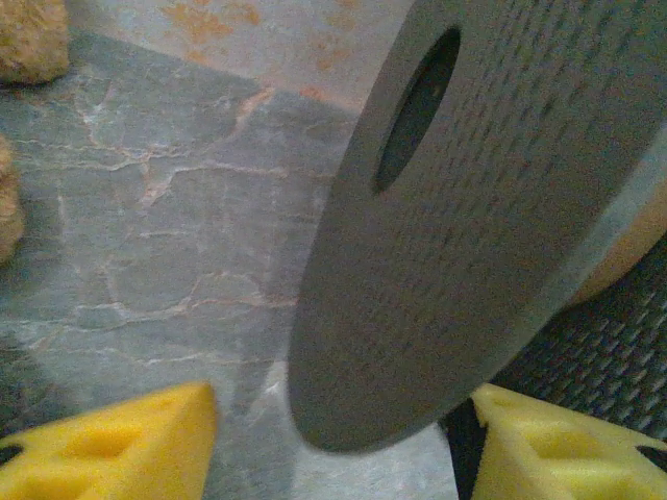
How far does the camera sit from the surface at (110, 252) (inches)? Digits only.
7
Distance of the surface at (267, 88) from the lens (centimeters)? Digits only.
24
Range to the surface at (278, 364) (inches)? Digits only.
7
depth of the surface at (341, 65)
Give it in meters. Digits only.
0.23
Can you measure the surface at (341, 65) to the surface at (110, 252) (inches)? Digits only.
6
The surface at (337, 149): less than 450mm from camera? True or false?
True
